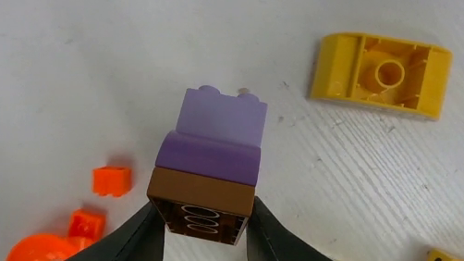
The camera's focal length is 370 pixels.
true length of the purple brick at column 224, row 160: 0.032 m.
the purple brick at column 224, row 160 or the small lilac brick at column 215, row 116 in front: The purple brick.
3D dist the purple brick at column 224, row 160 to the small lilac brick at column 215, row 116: 0.026 m.
